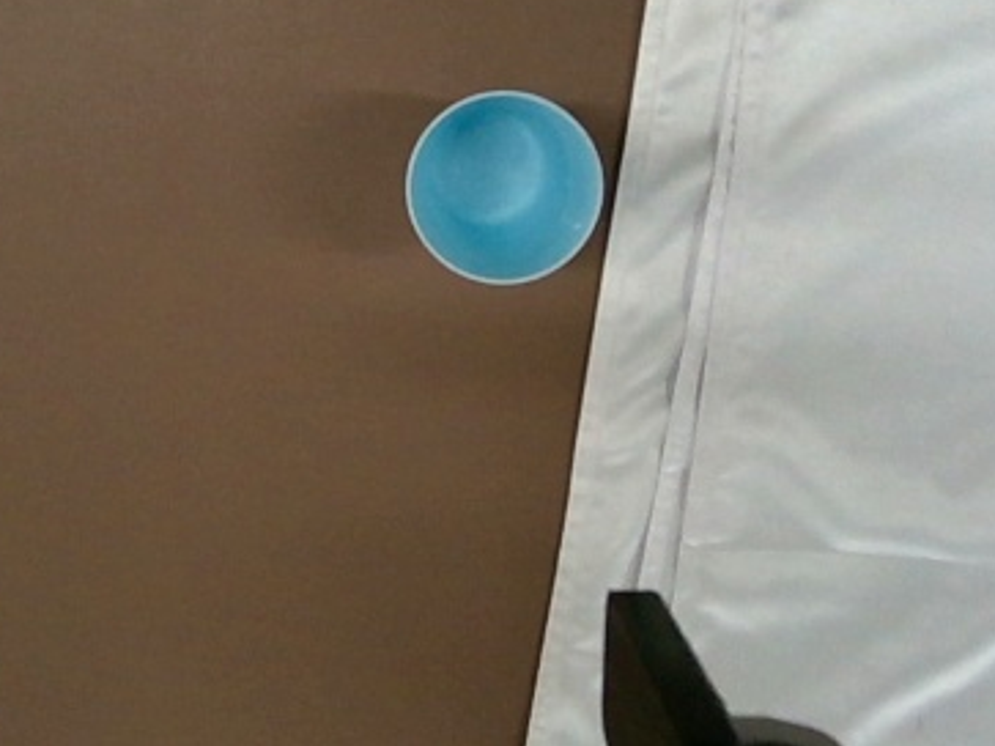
Query: One statement says the cloth at (905, 423) is right of the image centre; another says it is left. Which should be rejected, the first or the second?
Result: The second
Query: Would a rule saying the gripper must be to the right of the blue cup, in the camera's view, be satisfied?
Result: No
Query: From the wrist camera's view, which side of the blue cup faces toward the gripper: left or right?
Result: Left
